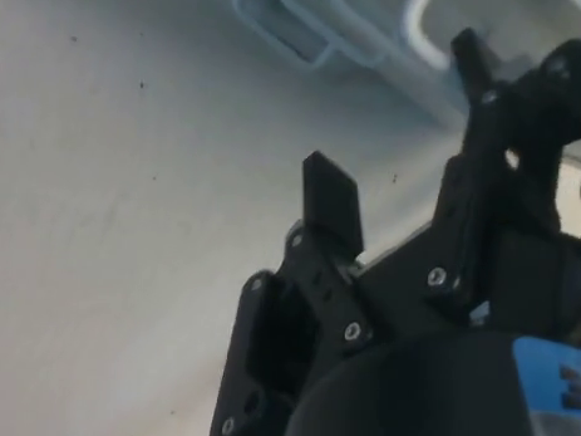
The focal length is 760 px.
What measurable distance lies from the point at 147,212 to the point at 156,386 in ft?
0.420

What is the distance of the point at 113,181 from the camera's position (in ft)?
1.626

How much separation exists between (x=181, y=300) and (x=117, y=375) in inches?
2.68

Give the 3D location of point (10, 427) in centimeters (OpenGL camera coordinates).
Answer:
(-19.0, -14.2, -52.2)

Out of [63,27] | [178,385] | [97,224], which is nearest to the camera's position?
[63,27]

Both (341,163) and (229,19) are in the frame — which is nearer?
(229,19)

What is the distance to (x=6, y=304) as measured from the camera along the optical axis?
49.9cm

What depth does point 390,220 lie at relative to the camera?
1.835 ft

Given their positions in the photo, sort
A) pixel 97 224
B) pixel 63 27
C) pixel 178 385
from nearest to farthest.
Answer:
pixel 63 27 → pixel 97 224 → pixel 178 385

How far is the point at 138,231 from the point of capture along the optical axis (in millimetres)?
509

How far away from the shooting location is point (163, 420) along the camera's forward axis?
21.74 inches

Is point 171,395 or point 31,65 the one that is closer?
point 31,65

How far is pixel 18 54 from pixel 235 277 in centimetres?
20.0

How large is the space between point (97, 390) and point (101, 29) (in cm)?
24.3

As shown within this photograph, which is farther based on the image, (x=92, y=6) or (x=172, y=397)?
(x=172, y=397)

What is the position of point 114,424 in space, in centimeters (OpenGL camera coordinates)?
(-12.4, -14.6, -54.2)

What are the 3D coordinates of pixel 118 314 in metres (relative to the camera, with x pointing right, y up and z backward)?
(-0.117, -0.066, -0.521)

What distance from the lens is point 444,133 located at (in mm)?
552

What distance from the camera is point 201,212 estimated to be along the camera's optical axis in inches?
20.38

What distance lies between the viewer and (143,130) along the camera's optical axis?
1.614ft

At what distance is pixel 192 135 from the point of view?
502 mm

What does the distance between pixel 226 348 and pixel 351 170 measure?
15.7 centimetres

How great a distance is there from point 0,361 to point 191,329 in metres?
0.126
